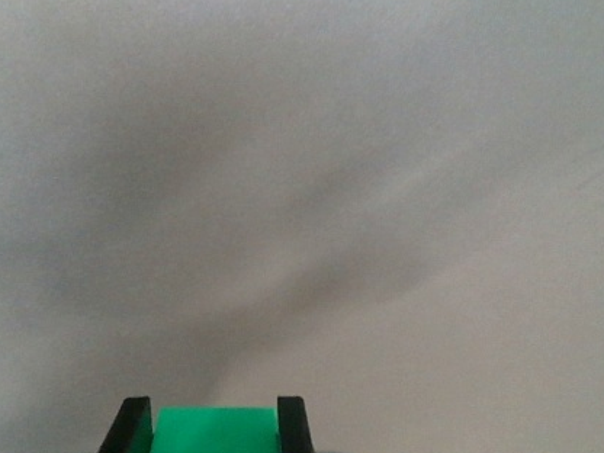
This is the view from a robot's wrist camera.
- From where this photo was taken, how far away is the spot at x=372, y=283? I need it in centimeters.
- The camera is 23.6 centimeters from the spot at x=372, y=283.
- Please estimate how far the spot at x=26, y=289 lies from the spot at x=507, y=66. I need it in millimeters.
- Around 201 millimeters, point to point.
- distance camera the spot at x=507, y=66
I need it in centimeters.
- It's roughly 20.8 centimeters from the lens.
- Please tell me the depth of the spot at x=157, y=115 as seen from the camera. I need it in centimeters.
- The spot at x=157, y=115 sits about 19.6 centimeters away.
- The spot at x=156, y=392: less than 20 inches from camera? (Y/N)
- Y.
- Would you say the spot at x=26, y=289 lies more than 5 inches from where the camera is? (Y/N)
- Y.
